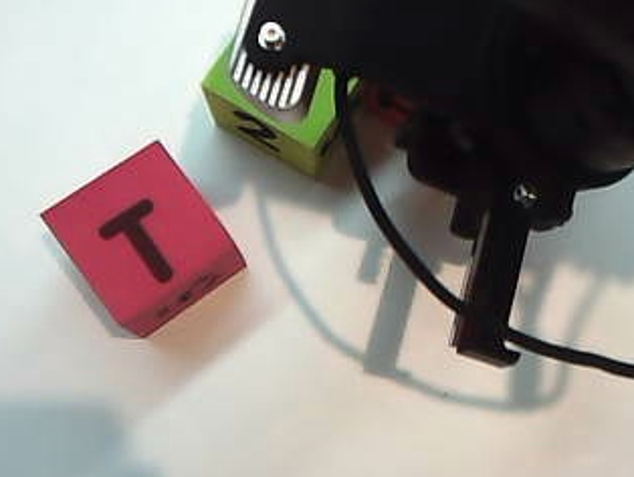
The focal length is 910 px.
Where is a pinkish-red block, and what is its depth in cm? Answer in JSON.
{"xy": [152, 247], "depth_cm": 33.6}
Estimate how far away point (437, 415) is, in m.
0.382
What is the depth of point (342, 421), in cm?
37.6
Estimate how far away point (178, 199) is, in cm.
34.1
